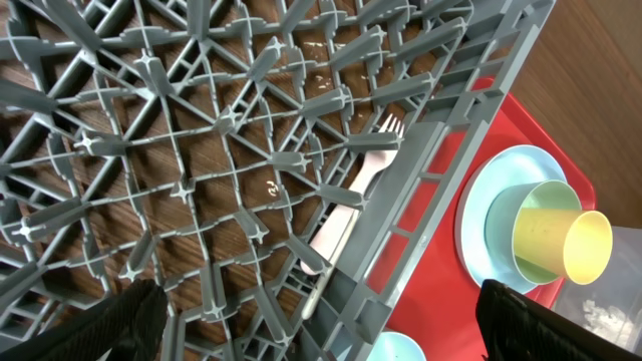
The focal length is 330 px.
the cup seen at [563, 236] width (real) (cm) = 6.5
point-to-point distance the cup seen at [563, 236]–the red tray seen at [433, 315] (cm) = 15.9
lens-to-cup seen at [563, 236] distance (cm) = 31.2
